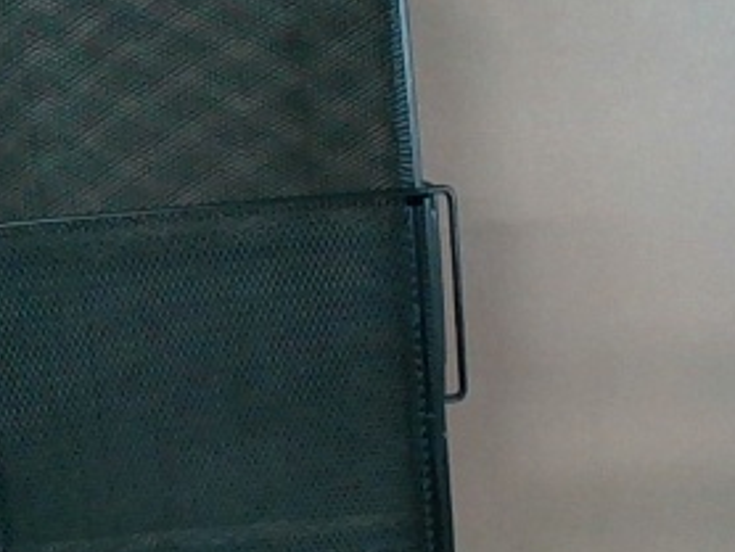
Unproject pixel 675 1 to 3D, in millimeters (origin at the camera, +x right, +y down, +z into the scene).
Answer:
(159, -142, 547)

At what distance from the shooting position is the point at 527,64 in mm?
547

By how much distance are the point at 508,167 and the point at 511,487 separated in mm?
178

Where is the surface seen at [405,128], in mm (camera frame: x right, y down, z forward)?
(16, -64, 454)

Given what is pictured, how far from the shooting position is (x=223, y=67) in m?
0.54

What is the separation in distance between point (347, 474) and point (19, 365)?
189mm

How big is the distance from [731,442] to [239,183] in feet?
1.01

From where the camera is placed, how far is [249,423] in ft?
1.82

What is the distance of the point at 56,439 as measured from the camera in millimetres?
555

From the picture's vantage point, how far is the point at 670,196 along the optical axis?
0.56m

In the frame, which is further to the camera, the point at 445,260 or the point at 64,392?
the point at 64,392

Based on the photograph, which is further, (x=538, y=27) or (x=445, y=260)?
(x=538, y=27)

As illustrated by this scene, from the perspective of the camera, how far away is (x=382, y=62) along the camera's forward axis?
1.781ft

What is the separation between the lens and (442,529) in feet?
1.43

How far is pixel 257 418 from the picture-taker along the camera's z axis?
0.56 meters

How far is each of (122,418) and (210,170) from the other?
14.4 cm

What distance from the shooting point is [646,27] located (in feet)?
1.80

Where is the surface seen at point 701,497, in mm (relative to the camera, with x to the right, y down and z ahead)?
(189, 126, 580)

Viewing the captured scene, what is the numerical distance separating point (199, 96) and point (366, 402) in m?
0.19

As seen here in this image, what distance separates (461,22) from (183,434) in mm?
265
